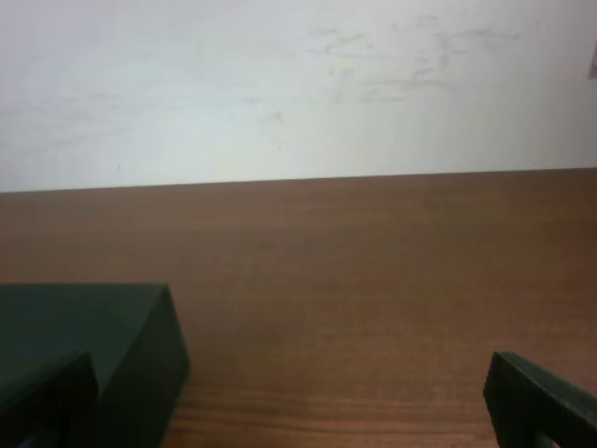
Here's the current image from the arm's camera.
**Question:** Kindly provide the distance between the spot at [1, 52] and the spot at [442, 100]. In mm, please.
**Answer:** 643 mm

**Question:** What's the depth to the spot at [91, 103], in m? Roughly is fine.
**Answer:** 0.61 m

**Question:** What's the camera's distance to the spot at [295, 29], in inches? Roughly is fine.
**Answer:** 21 in

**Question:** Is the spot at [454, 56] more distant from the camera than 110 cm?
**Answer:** no

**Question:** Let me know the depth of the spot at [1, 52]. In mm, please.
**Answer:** 575 mm

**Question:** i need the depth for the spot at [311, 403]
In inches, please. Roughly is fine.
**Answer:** 12 in

